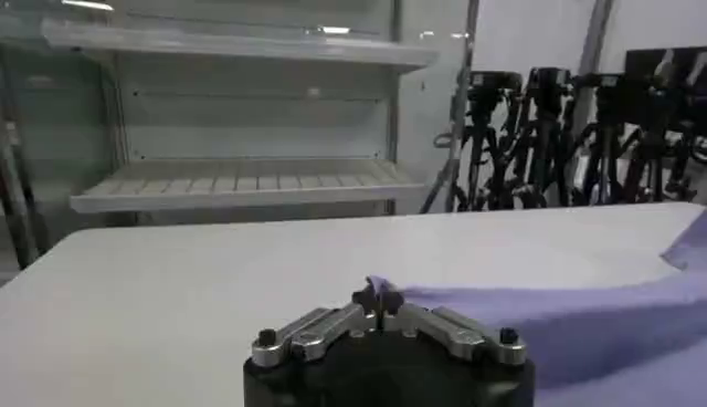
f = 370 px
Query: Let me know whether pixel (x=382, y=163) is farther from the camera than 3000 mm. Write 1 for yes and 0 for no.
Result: 0
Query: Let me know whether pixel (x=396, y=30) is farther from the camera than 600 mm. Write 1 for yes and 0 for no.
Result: 1
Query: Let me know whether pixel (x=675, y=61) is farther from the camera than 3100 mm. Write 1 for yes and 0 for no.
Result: 0
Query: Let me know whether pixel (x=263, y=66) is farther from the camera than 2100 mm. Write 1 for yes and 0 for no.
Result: 0
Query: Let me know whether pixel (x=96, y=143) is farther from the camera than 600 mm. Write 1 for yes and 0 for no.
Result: 1
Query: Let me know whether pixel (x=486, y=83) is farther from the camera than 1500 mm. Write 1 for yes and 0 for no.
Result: 0
